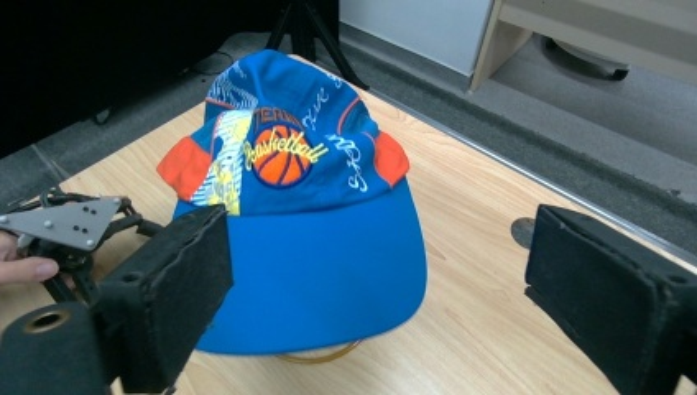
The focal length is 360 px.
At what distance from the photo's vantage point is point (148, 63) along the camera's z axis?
60.46 inches

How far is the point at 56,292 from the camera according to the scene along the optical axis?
346mm

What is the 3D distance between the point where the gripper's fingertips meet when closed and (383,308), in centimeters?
7.0

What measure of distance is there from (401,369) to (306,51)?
155.9 cm

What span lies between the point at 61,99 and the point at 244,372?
1479mm

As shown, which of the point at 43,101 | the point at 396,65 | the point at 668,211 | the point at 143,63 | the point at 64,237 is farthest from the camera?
the point at 396,65

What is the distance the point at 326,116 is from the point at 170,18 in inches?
63.25

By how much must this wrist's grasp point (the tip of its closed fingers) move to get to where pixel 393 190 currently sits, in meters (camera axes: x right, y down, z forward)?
(0.020, -0.014, 0.112)

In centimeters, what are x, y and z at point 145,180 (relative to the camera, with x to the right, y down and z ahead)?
(-29.6, -2.7, 52.2)

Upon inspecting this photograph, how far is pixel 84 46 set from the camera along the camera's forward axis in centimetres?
130.7

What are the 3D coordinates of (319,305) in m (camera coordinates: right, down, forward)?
(-0.012, 0.047, 0.159)

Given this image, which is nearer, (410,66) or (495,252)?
(495,252)

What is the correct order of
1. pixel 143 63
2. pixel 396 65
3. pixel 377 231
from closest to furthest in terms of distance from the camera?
pixel 377 231 < pixel 143 63 < pixel 396 65

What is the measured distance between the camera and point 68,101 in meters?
1.353

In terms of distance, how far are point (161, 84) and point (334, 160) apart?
5.799ft

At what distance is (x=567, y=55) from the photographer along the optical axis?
1743mm

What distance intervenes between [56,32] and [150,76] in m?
0.383

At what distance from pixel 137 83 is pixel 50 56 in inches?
12.90

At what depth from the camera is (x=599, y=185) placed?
4.140 feet

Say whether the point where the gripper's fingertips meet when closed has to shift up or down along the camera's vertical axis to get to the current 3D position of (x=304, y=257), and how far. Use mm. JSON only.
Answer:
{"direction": "down", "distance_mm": 20}

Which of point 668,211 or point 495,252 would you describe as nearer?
point 495,252

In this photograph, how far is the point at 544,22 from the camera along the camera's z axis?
1.240 metres

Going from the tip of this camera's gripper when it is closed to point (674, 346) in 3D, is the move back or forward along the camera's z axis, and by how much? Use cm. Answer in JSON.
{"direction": "back", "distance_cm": 5.1}

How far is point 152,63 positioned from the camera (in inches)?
61.02

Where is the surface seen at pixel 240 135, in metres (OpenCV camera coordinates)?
(-0.062, -0.036, 0.207)

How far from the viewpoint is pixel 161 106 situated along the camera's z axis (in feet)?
5.248

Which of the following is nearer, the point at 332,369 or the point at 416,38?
the point at 332,369
